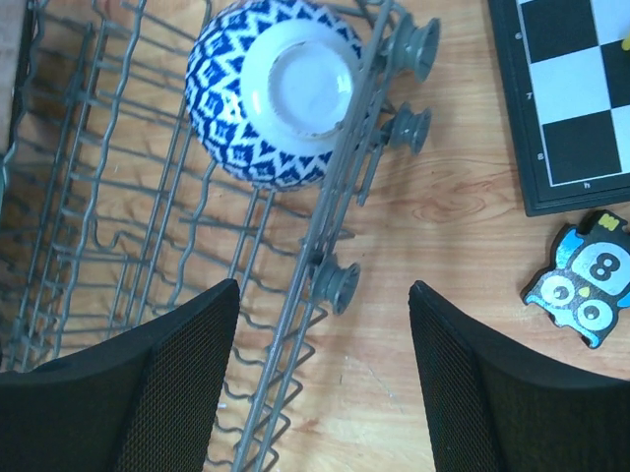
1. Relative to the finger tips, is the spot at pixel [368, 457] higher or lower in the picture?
lower
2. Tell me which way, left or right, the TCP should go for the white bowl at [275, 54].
left
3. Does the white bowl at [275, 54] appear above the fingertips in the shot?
yes
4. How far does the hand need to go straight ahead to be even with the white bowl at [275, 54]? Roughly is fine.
roughly 5 in
